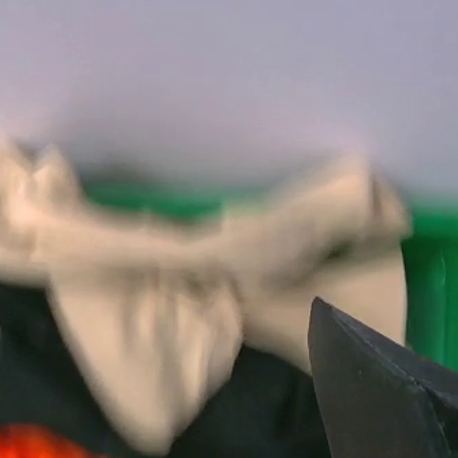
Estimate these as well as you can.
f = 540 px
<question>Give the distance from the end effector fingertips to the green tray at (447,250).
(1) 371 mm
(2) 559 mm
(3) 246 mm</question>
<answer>(3) 246 mm</answer>
